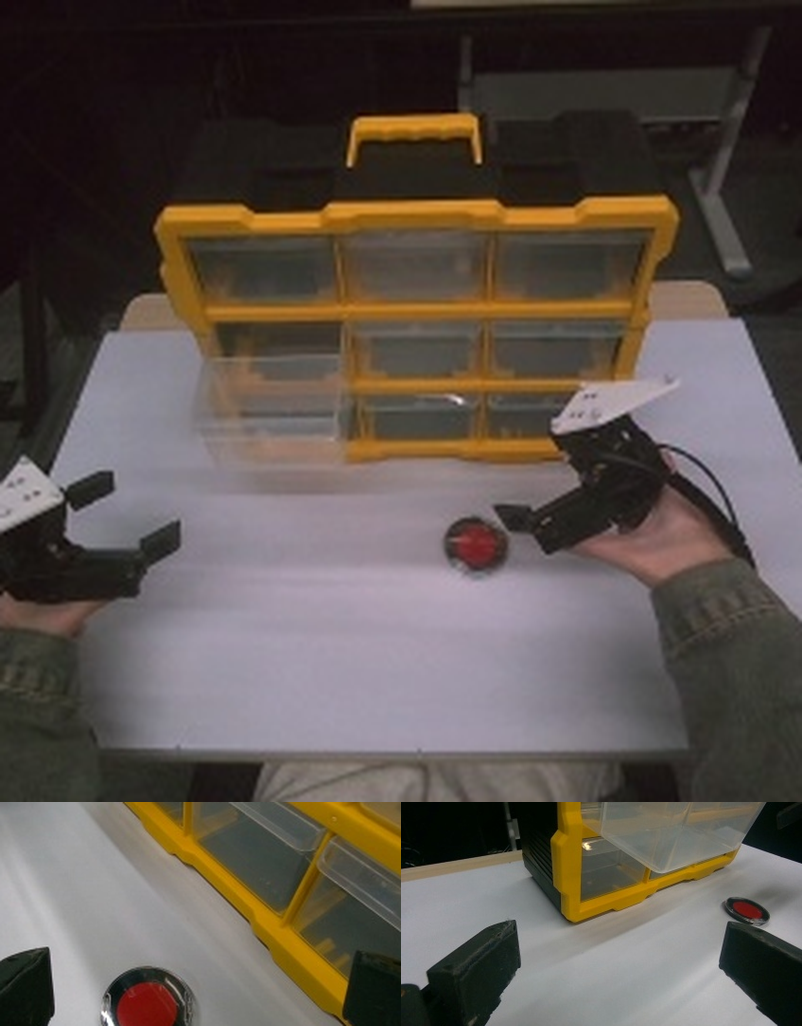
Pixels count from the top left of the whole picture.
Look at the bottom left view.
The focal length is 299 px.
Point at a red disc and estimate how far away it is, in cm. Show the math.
Location: (148, 1011)
Endpoints: (117, 1011), (177, 1011)
Span in pixels = 177 − 117 = 60 px
True span ≈ 4.1 cm
Depth = focal length × true span ÷ span in pixels = 299 × 4.1 ÷ 60 = 20.4 cm
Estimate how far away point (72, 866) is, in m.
0.29
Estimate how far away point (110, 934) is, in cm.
24.4
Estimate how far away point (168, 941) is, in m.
0.24
